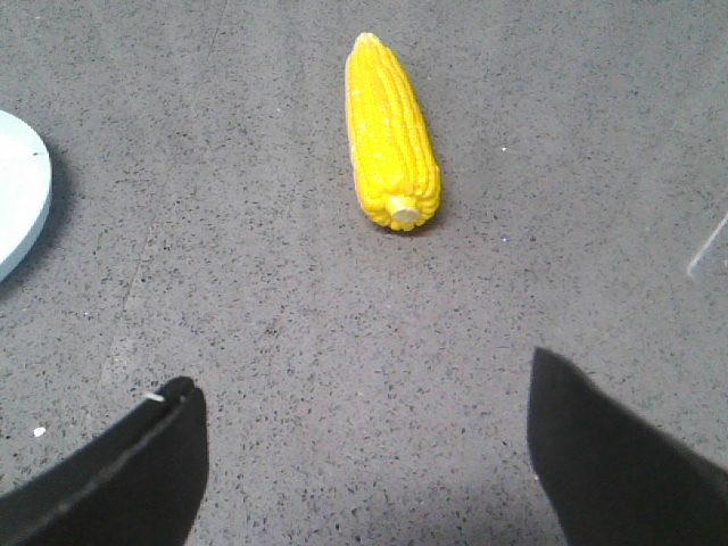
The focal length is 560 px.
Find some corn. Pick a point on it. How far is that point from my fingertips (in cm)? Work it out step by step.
Where the fingertips would meet: pixel (374, 413), depth ≈ 11.7 cm
Corn: pixel (393, 159), depth ≈ 31.9 cm
Forward = object depth - fingertip depth = 31.9 - 11.7 = 20.2 cm
Right of the fingertips ≈ 1.6 cm
Down from the fingertips ≈ -8.9 cm
Straight-line distance = sqrt(forward^2 + right^2 + down^2) = sqrt(20.2^2 + 1.6^2 + (-8.9)^2) = 22.1 cm
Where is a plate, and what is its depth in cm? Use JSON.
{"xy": [24, 154], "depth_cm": 36.7}
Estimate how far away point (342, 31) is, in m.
0.470
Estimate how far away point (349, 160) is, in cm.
38.3
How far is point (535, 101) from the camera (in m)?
0.421
